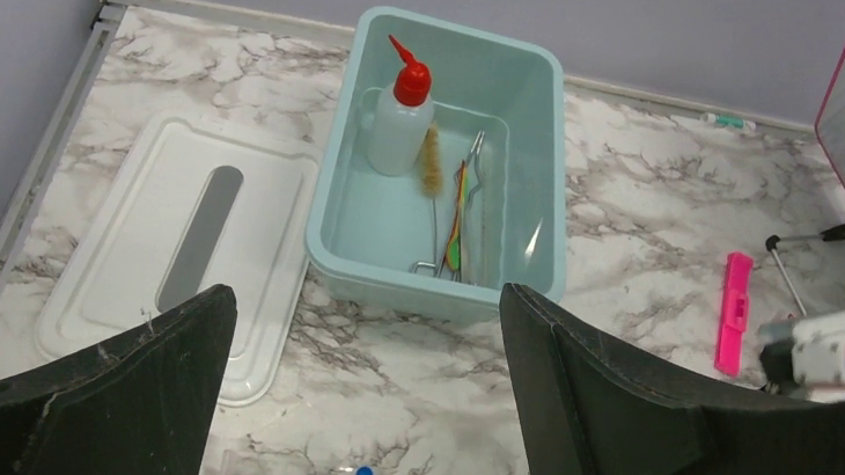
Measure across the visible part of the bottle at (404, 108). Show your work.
Actual span ≈ 5.7 cm
Endpoints: (377, 103), (433, 114)
Apparent span = √((433 - 377)² + (114 - 103)²) = 57 px
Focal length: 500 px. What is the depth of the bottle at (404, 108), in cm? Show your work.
Depth = focal length · actual span / apparent span = 500 · 5.7 / 57 = 50.0 cm
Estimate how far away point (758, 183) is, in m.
0.70
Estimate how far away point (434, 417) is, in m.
0.48
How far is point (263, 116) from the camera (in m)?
0.59
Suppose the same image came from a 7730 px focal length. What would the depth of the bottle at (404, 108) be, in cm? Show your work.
Depth = focal length · actual span / apparent span = 7730 · 5.7 / 57 = 773.0 cm
